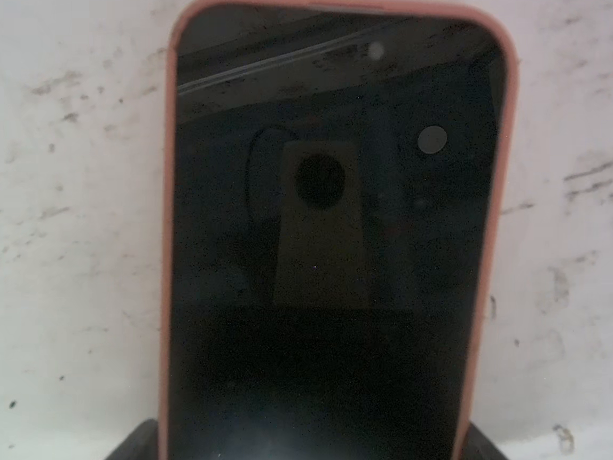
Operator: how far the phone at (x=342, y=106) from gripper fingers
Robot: Estimated at 7.9 cm.
